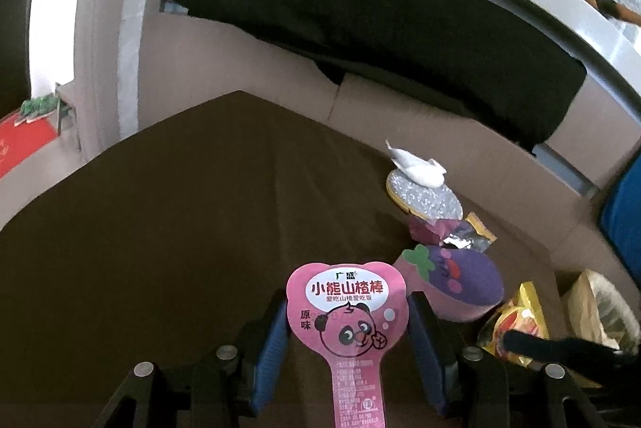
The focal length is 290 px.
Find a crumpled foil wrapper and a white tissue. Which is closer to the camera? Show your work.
Crumpled foil wrapper: pixel (452, 232), depth ≈ 25.0 cm
White tissue: pixel (416, 166), depth ≈ 34.7 cm
Depths: 25.0 < 34.7
Answer: crumpled foil wrapper
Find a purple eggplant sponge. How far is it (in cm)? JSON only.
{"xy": [456, 279], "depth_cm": 22.8}
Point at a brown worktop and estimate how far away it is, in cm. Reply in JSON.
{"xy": [183, 209], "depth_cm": 21.9}
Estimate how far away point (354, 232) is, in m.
0.275
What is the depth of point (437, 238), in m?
0.247
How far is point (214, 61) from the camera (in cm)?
42.2
